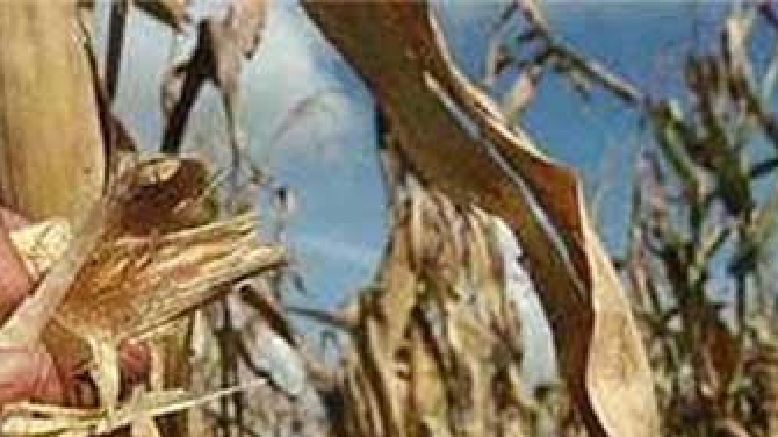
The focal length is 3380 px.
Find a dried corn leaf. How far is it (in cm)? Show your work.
Pixel: (140, 263)
Edge pixels: (12, 338), (245, 215)
Apparent size = sqrt((245 - 12)**2 + (338 - 215)**2) = 263 px
True size ~ 8.2 cm
Depth = focal length * true size / apparent size = 3380 * 8.2 / 263 = 105.4 cm
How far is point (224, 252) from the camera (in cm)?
106.7
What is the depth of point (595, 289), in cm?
113.5
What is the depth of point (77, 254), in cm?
103.4
